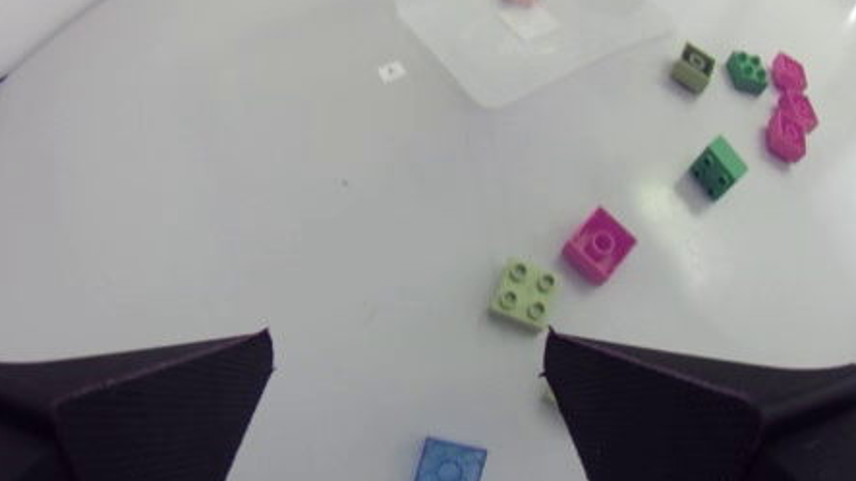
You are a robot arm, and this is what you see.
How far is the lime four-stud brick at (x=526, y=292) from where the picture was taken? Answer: 22.5 cm
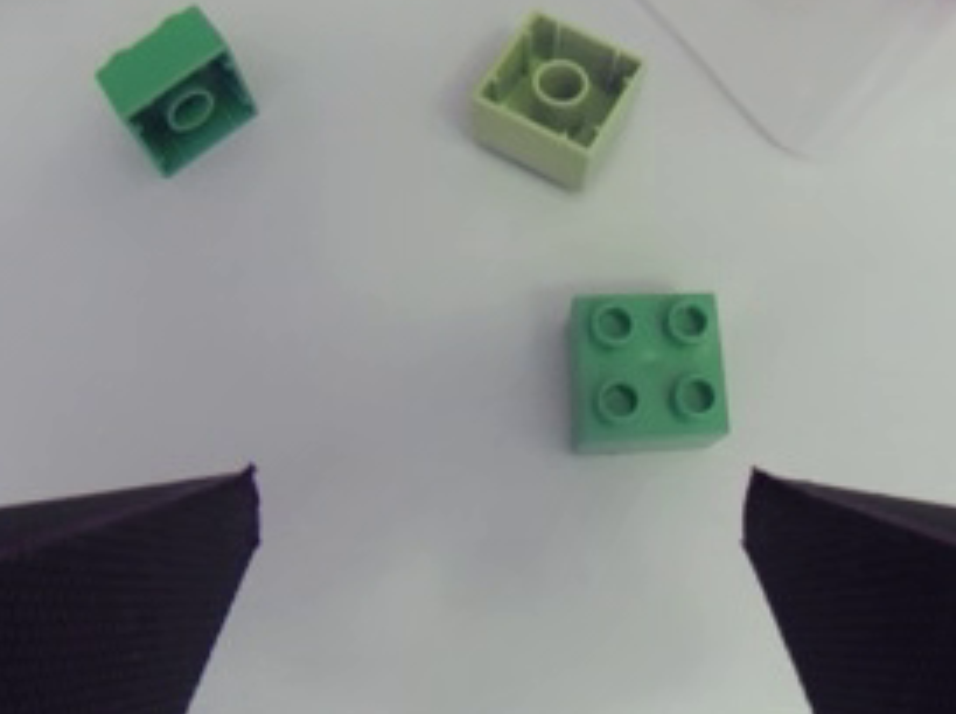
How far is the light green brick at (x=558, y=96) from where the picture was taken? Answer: 19.4 cm
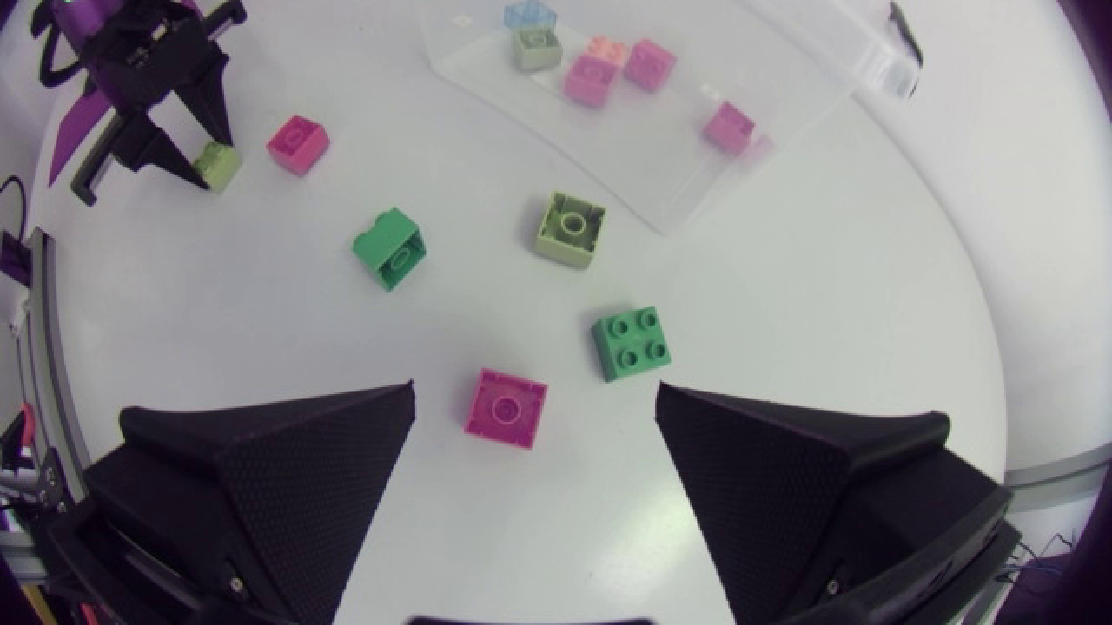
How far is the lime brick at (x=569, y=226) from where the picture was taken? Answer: 21.5 cm
